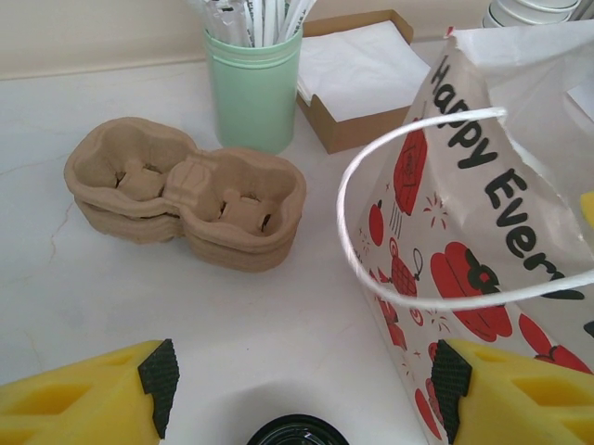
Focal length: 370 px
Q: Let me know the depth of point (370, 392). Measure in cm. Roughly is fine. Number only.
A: 34
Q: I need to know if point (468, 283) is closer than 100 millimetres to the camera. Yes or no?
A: no
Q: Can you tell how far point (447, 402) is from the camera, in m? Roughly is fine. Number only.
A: 0.09
